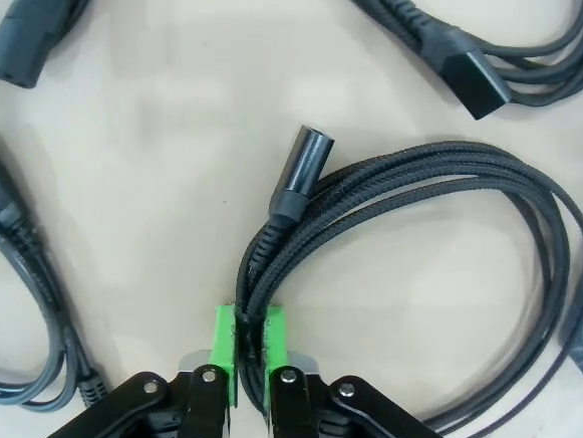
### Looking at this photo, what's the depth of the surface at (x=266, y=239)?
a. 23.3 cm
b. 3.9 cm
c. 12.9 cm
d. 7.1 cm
c. 12.9 cm

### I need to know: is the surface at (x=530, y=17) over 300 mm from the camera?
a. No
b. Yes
a. No

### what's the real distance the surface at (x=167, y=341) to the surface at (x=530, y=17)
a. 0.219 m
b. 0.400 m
a. 0.219 m

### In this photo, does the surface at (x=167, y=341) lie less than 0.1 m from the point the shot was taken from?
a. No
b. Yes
a. No

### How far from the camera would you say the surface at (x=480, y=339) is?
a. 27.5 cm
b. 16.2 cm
b. 16.2 cm

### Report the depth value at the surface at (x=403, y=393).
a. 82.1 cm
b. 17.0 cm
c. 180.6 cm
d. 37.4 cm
b. 17.0 cm

